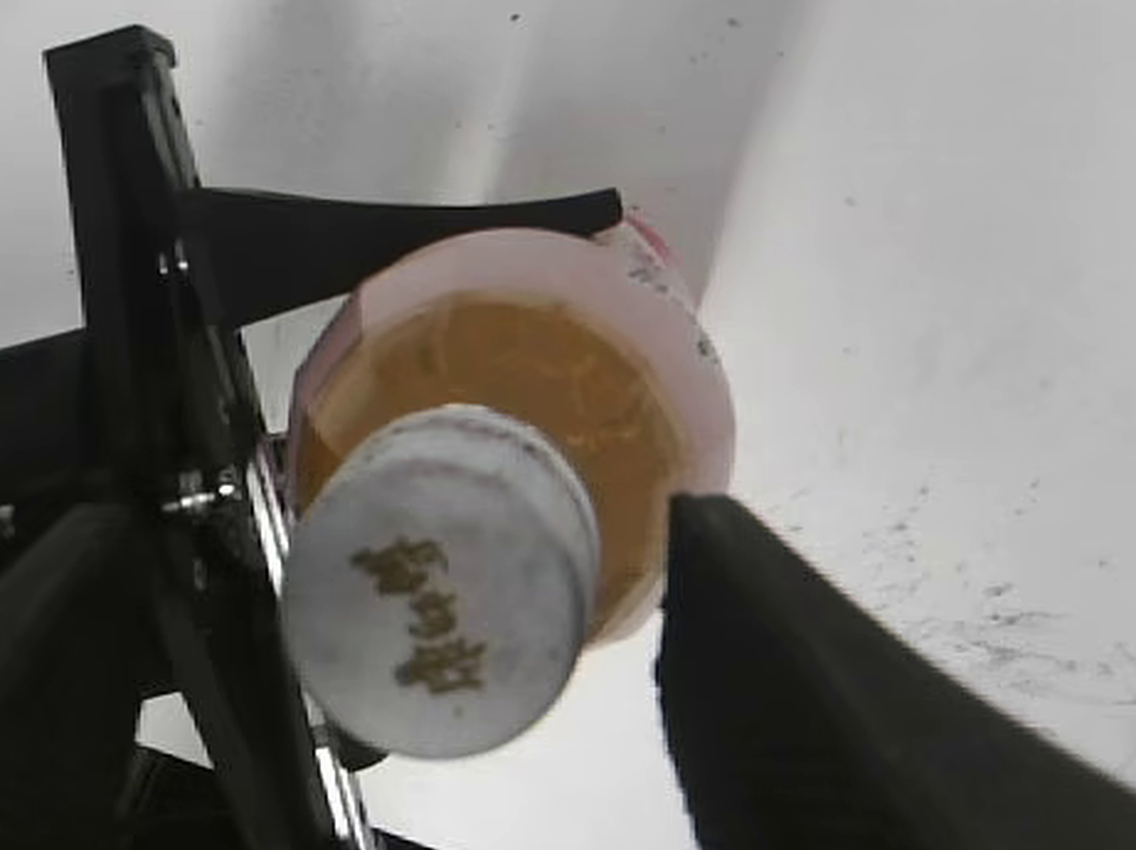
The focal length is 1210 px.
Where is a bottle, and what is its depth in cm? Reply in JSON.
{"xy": [499, 373], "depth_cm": 14.2}
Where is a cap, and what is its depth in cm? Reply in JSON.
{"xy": [444, 558], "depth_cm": 10.5}
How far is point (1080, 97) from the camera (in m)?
0.292
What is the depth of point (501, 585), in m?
0.104
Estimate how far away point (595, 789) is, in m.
0.343
